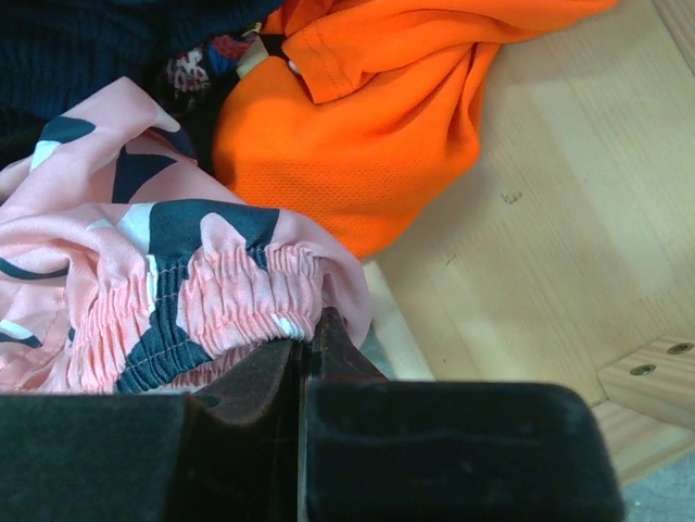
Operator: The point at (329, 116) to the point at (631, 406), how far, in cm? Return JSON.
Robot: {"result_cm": 20.2}
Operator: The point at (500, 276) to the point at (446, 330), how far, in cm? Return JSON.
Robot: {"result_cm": 4.1}
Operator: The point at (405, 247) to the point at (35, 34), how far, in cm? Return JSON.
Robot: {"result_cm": 18.7}
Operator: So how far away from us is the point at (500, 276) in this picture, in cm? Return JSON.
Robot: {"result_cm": 25.9}
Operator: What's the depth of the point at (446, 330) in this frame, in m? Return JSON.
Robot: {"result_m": 0.258}
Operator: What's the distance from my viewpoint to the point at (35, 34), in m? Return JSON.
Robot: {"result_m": 0.163}
